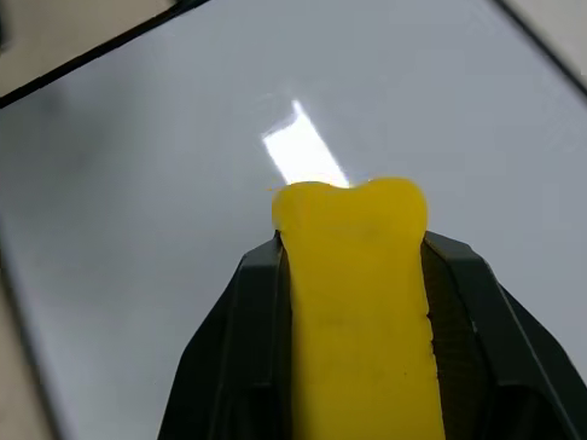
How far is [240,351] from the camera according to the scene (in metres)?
0.066

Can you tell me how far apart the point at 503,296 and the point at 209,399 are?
4.5 centimetres

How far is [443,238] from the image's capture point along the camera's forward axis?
0.092 meters

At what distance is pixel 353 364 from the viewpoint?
0.081 meters

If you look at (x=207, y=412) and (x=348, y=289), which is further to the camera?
(x=348, y=289)

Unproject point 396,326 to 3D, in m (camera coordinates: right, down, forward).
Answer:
(0.018, 0.019, 0.084)

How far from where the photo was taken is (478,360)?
0.212ft

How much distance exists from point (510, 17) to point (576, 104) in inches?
1.74

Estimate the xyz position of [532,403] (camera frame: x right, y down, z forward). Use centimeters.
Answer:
(3.1, 2.4, 6.1)

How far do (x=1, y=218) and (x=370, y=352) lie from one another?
5.84 inches

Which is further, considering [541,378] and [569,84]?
[569,84]

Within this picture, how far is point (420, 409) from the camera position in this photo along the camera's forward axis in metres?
0.078

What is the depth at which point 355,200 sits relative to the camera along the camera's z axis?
0.316 ft

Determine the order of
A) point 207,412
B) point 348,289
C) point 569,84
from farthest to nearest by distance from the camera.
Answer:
point 569,84, point 348,289, point 207,412

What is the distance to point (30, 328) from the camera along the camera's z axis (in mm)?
158

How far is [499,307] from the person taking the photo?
0.229 feet

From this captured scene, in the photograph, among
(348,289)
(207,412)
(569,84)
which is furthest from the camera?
(569,84)

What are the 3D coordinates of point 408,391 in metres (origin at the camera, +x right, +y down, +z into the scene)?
(0.019, 0.028, 0.079)

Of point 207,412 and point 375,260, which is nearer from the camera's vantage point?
point 207,412

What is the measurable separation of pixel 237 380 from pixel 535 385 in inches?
1.52

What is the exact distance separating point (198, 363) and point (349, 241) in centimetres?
3.9

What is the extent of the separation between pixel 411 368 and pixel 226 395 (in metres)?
0.035

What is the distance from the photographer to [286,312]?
80 mm
